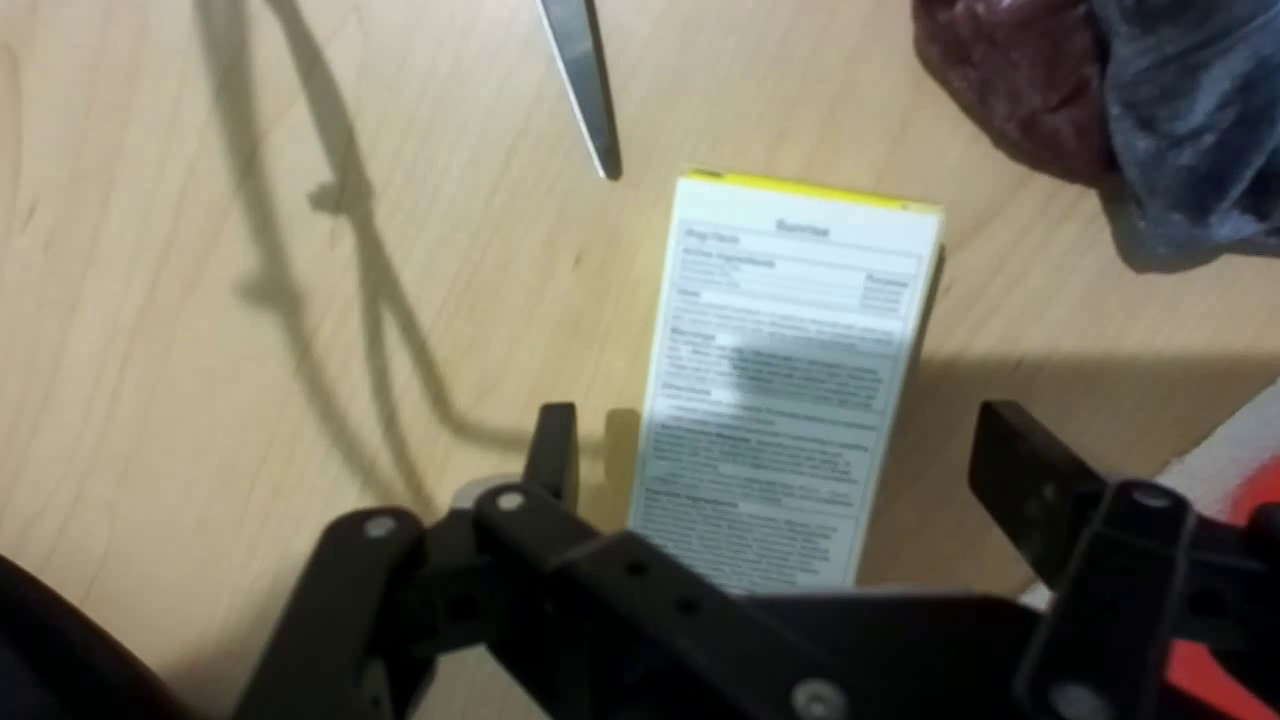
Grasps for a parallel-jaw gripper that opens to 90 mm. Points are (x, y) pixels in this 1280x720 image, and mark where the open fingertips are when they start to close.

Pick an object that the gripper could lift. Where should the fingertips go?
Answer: [[607, 353], [922, 403]]

